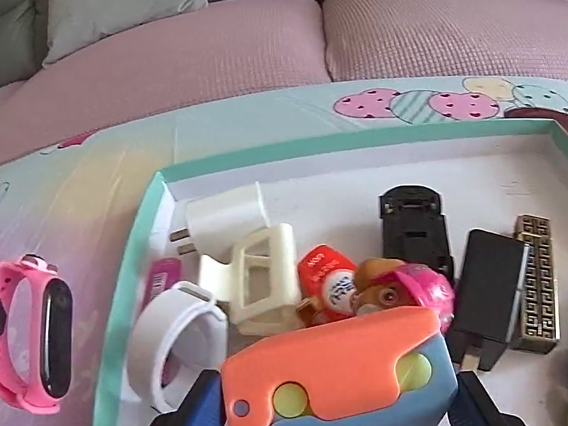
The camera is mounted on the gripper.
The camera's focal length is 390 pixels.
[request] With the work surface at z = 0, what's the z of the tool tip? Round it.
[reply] The drop is 5 centimetres.
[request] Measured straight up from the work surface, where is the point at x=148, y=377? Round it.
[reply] Its height is 4 centimetres.
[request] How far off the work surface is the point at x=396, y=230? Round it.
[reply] It's 3 centimetres up.
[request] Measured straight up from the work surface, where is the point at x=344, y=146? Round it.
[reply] It's 2 centimetres up.
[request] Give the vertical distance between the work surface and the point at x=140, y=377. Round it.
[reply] It's 4 centimetres up.
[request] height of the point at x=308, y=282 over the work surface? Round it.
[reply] It's 2 centimetres up.
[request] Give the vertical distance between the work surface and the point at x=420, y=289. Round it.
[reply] Its height is 6 centimetres.
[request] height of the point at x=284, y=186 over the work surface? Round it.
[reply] Its height is 0 centimetres.
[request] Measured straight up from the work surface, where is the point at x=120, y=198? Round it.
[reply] It's 0 centimetres up.
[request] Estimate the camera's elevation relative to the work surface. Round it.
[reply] The camera is at 18 centimetres.
